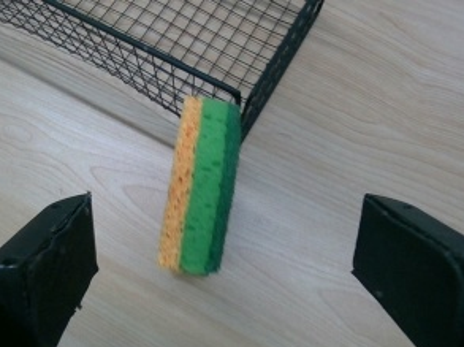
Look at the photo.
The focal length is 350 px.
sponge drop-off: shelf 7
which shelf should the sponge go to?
shelf 7
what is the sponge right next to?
the black wire basket
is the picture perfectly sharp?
no, it looks a little soft and grainy.
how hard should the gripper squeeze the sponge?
gently, since it's soft
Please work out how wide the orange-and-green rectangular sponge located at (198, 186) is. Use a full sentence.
The breadth of the orange-and-green rectangular sponge located at (198, 186) is about 27 millimetres.
